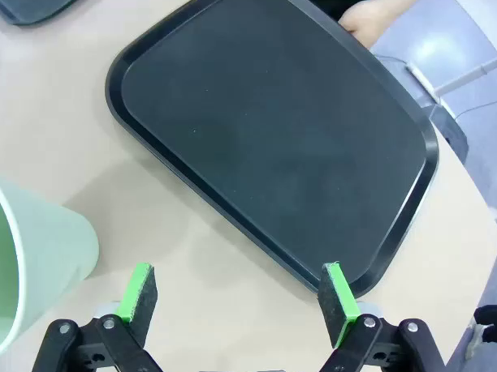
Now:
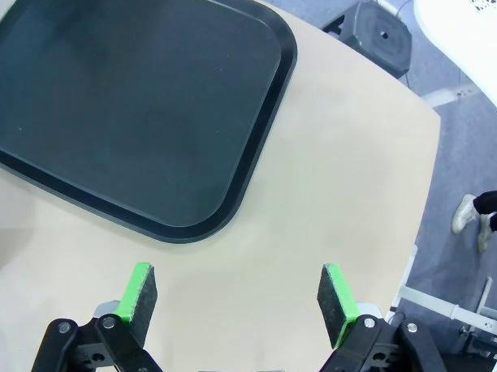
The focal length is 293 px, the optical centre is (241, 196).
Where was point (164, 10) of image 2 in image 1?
[355, 80]
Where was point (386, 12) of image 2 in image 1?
[452, 119]
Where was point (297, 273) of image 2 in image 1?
hidden
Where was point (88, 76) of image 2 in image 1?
[283, 110]
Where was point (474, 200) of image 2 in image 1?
[476, 310]
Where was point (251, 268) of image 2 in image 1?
hidden
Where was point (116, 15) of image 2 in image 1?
[315, 63]
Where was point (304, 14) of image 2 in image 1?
hidden
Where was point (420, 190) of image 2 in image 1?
[478, 291]
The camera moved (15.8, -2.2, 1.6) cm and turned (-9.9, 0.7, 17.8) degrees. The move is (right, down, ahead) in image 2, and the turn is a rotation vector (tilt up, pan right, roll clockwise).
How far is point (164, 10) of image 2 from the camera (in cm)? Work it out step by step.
In image 1: (355, 80)
Lens distortion: too large to triangulate
Depth: about 26.5 cm
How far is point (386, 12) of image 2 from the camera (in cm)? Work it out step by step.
In image 1: (452, 119)
Lens distortion: too large to triangulate
Depth: about 88.5 cm
